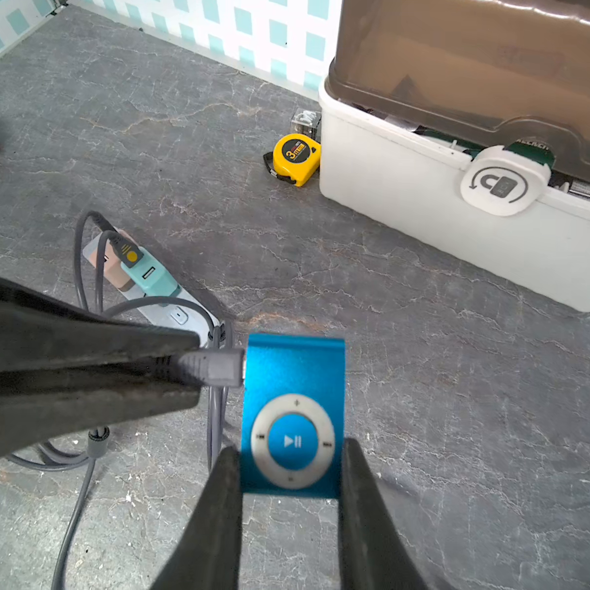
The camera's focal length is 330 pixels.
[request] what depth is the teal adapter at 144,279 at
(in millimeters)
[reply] Around 292 millimeters
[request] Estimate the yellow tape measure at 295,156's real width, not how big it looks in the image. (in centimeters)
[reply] Around 6.3 centimeters
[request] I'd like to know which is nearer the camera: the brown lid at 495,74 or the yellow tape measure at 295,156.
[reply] The brown lid
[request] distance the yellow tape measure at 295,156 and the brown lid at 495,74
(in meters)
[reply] Around 0.224 meters
